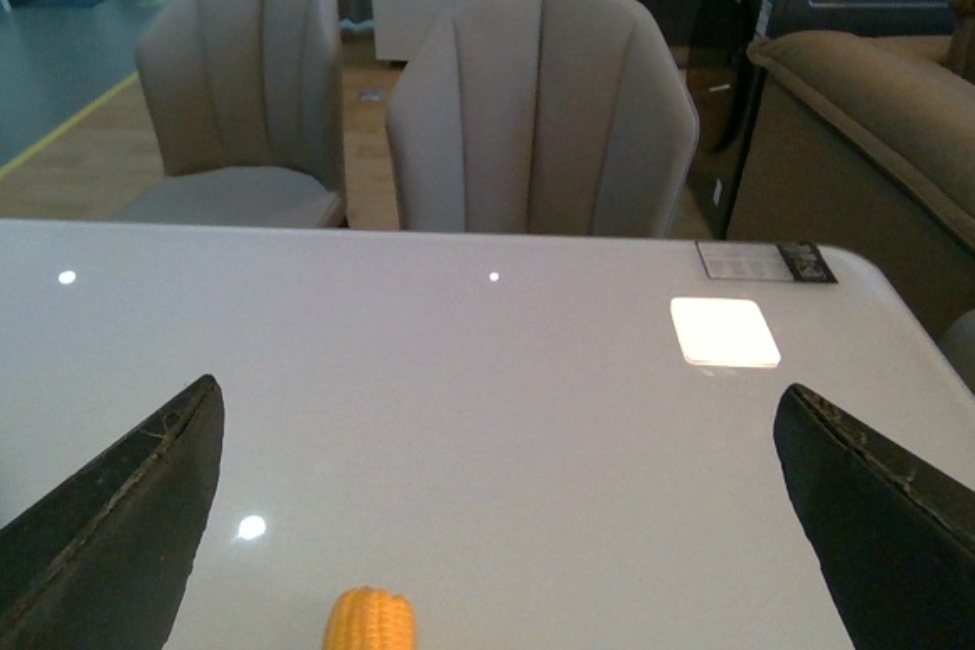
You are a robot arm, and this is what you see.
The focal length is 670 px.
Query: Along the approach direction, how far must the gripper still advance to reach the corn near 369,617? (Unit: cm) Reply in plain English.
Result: Looking down the gripper's axis, the fingertips are behind the corn near 369,617 by 14 centimetres.
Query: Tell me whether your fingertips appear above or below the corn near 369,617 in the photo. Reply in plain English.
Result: In the photo, the fingertips are above the corn near 369,617.
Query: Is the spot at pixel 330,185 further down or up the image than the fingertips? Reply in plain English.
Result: The spot at pixel 330,185 is further up in the image.
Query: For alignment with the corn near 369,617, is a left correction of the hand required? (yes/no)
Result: yes
